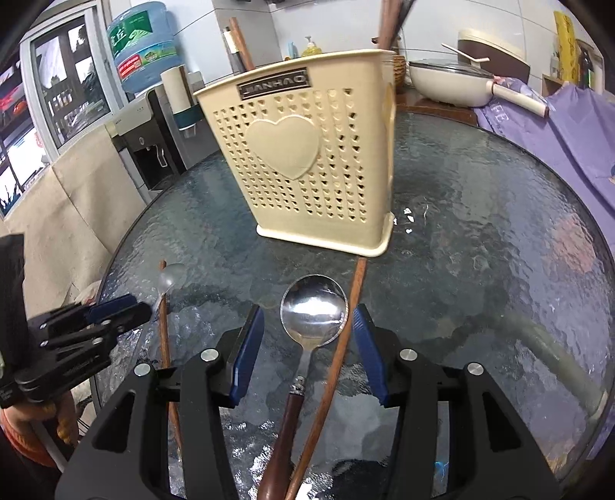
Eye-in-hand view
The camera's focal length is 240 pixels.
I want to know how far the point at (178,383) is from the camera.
2.6 in
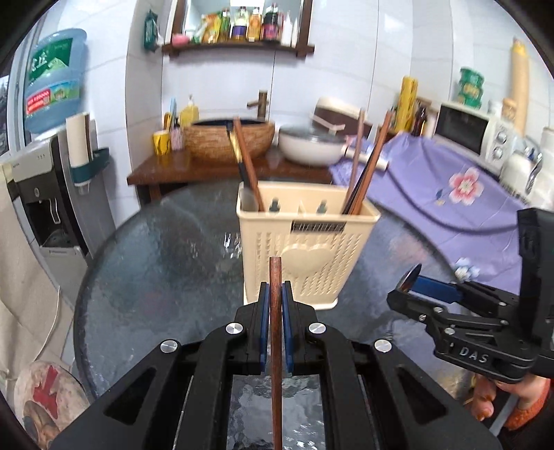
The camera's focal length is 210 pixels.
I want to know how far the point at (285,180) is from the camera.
26.6 in
